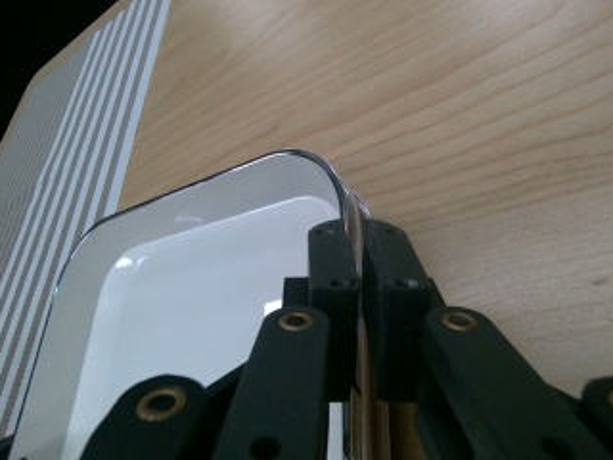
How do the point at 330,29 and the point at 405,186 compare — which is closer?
the point at 405,186

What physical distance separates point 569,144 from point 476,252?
0.141 ft

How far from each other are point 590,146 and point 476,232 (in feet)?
0.135

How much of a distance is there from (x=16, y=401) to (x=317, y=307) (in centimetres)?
26.3

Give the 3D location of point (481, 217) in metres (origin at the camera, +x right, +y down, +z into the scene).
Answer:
(0.056, -0.004, 0.130)

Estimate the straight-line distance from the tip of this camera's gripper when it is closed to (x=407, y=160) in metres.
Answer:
0.061

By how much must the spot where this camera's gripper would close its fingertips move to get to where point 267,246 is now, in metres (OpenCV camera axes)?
(-0.027, 0.000, 0.051)

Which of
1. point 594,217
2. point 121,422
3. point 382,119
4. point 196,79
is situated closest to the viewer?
point 121,422

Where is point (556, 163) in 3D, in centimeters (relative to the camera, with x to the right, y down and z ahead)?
(7.6, -2.0, 12.3)

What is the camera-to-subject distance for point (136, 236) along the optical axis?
0.649 feet

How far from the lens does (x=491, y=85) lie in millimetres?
148

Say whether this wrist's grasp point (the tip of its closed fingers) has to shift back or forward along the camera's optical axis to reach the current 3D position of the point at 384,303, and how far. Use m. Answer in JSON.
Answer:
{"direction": "back", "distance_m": 0.038}

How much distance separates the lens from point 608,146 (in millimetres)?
117

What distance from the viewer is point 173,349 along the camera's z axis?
0.553 ft

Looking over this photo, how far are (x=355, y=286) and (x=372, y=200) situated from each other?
0.087 metres

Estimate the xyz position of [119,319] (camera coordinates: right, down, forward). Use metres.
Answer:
(-0.084, 0.040, 0.190)

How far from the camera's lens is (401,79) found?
176mm

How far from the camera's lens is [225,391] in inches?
2.52

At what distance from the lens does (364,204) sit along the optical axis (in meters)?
0.157

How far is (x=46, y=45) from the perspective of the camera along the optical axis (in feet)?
2.087

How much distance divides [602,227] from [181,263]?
155 mm

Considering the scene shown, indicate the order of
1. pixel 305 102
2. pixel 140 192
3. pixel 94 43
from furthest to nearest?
pixel 94 43 → pixel 140 192 → pixel 305 102

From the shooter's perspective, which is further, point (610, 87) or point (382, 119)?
point (382, 119)

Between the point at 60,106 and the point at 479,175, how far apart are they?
0.473 metres

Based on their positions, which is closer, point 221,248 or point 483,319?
point 483,319

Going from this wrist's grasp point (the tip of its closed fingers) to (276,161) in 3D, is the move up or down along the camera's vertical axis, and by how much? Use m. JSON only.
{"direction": "up", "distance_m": 0.031}

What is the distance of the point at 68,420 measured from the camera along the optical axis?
0.571 feet
